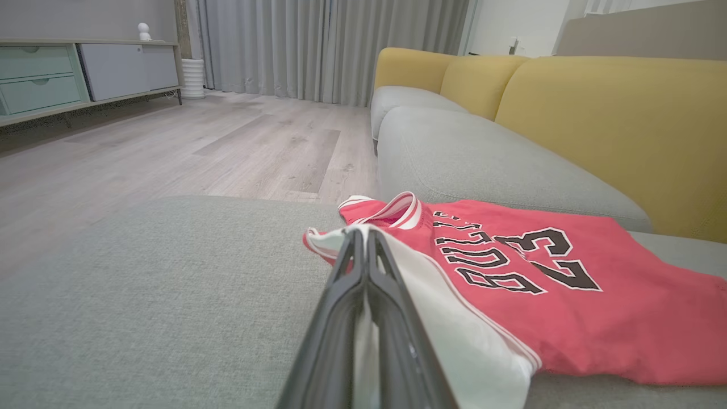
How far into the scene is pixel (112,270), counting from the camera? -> 0.231 m or so.
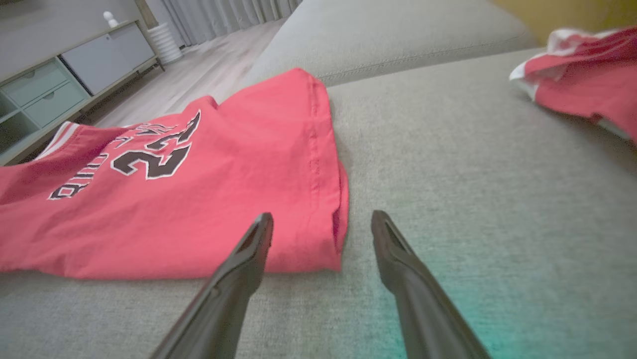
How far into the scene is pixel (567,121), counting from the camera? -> 0.147 m or so.
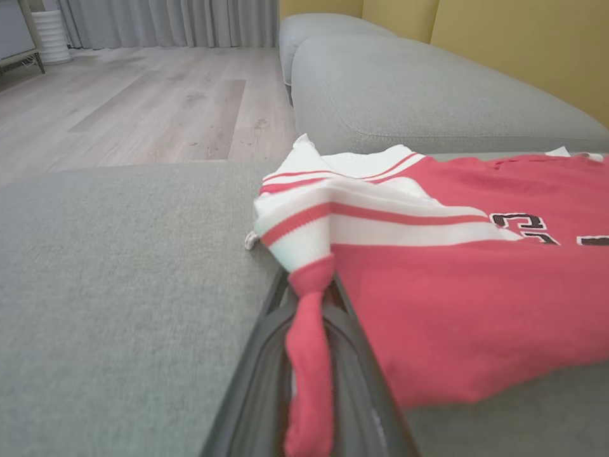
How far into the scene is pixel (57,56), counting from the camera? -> 2.395 m or so.
